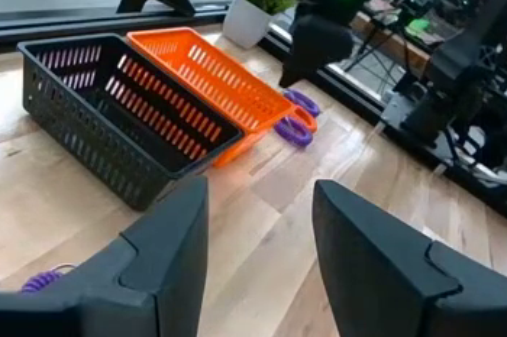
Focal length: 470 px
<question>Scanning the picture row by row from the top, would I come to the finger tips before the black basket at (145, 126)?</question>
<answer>no</answer>
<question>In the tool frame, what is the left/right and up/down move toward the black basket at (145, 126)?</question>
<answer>8.6 cm to the left / 9.3 cm down</answer>
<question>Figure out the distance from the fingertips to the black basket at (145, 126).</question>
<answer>roughly 32.7 cm</answer>
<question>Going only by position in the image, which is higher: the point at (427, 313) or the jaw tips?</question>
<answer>the jaw tips</answer>
